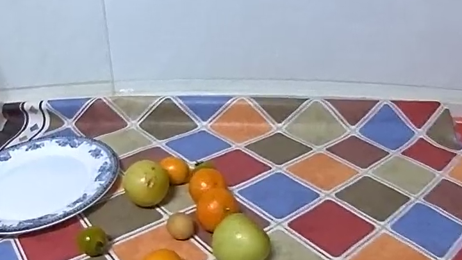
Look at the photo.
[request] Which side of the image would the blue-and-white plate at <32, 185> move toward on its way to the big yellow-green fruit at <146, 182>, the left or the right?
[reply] right
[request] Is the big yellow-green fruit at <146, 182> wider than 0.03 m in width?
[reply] yes
